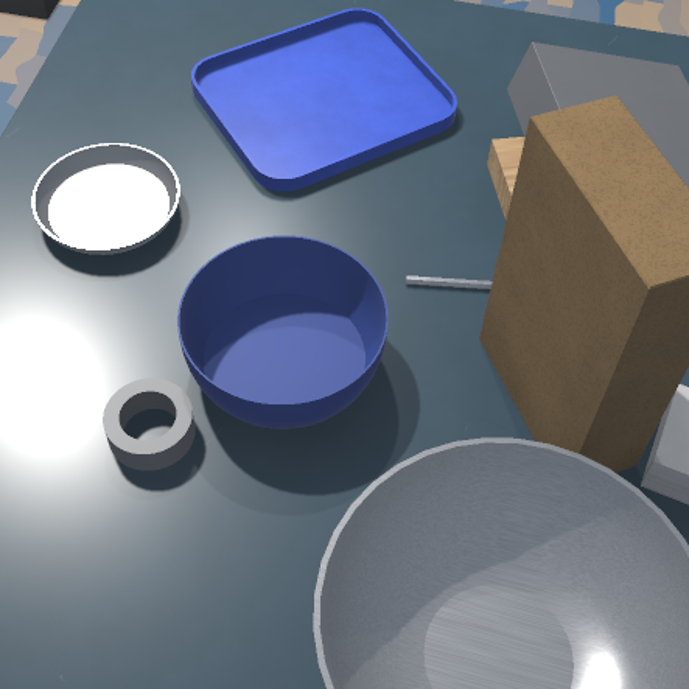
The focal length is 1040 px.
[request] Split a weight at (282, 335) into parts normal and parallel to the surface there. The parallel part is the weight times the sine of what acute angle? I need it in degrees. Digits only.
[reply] 0
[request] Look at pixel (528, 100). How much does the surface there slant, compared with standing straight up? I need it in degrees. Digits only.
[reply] 16
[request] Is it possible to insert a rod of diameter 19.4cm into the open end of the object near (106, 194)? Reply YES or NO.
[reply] NO
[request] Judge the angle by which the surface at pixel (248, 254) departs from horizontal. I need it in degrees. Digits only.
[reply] 86
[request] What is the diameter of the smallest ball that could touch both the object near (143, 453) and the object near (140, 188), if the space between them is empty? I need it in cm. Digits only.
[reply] 10.4
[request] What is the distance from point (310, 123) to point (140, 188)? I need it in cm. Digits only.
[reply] 13.3
